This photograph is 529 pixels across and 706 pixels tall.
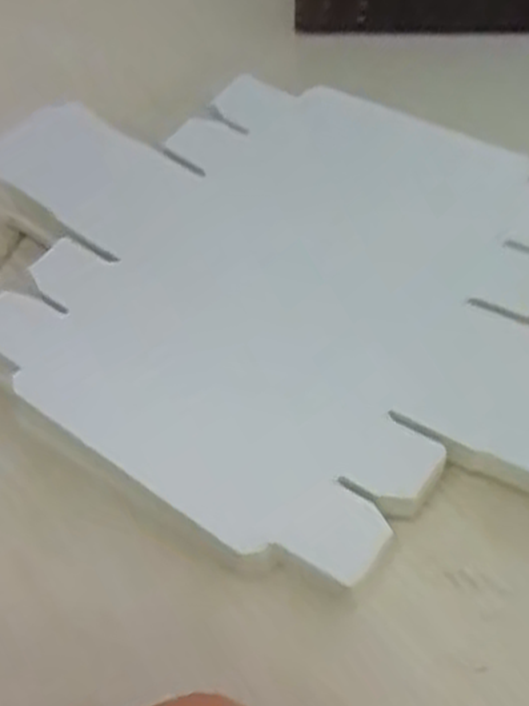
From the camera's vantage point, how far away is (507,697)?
290 millimetres

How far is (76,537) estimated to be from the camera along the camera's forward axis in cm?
30.4

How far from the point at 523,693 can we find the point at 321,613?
63 millimetres

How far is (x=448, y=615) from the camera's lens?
0.989ft

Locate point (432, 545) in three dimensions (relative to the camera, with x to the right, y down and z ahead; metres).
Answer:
(0.053, 0.062, 0.314)

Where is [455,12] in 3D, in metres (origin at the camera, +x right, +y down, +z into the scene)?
(0.083, -0.148, 0.447)

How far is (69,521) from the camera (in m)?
0.31

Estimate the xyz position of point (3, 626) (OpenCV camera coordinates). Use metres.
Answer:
(-0.080, 0.084, 0.292)

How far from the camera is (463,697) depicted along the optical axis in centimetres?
28.7

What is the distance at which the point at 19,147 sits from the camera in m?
0.37

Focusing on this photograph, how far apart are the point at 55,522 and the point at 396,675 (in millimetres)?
115

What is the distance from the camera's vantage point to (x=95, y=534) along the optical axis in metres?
0.30

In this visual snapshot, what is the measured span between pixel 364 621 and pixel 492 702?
0.04m

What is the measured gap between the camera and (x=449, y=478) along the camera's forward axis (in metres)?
0.33

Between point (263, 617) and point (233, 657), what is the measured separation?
0.02m

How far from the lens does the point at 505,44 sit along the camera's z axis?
1.474 feet
